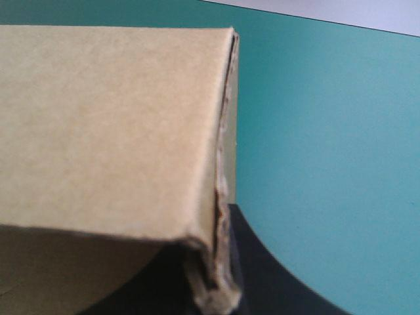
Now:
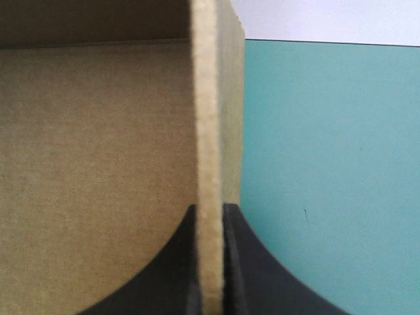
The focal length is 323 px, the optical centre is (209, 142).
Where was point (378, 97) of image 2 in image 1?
out of view
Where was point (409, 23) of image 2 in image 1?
out of view
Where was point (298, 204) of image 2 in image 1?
[392, 187]
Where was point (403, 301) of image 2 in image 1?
out of view
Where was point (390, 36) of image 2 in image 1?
out of view
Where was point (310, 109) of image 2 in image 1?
[408, 92]
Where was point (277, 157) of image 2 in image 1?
[366, 133]
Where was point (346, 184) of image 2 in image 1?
out of view
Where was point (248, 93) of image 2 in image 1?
[332, 68]
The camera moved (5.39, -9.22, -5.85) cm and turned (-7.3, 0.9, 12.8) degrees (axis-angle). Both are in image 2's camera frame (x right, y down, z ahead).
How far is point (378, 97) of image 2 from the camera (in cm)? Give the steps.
In image 1: out of view, so can't triangulate
Depth by eye ~ 35.5 cm
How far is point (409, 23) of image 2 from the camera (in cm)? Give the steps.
In image 1: out of view, so can't triangulate
Depth by eye ~ 40.1 cm
